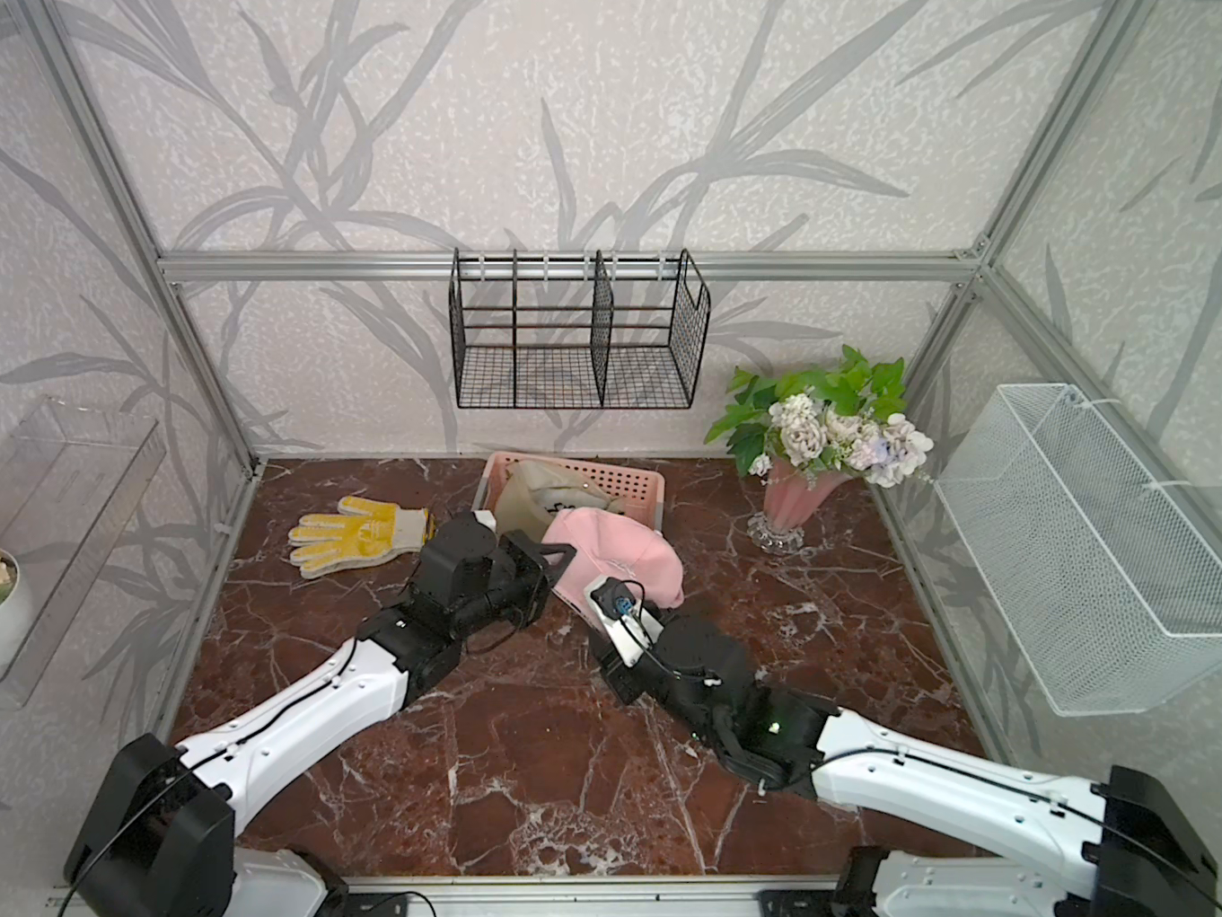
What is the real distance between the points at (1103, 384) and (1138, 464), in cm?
13.3
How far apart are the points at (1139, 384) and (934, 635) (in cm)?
43.2
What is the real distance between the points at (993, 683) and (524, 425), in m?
0.844
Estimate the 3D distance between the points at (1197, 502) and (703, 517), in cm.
59.7
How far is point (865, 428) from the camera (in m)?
0.876
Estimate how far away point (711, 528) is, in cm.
112.9
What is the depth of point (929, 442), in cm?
85.3
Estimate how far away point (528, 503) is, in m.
1.040
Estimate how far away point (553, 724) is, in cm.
90.7
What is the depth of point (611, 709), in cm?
93.1
